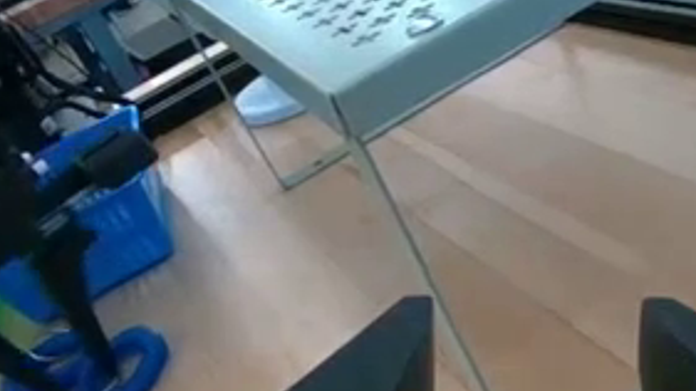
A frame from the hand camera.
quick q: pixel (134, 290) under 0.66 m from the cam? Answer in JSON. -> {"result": true}
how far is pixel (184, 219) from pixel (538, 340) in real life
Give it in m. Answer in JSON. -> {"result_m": 0.302}
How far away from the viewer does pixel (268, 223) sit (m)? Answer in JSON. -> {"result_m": 0.495}
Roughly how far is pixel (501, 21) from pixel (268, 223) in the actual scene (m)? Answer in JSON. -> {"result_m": 0.325}
